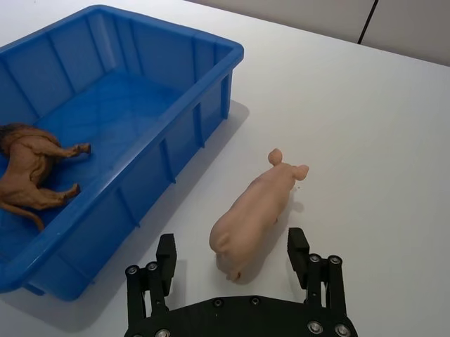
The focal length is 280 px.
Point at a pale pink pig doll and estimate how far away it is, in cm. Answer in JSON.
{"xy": [256, 210], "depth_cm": 16.6}
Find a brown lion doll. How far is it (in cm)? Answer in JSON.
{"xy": [29, 173], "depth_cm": 19.9}
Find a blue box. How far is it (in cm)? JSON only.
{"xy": [176, 140], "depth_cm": 20.8}
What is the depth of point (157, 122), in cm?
18.2
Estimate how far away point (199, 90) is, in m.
0.206
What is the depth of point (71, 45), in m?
0.273
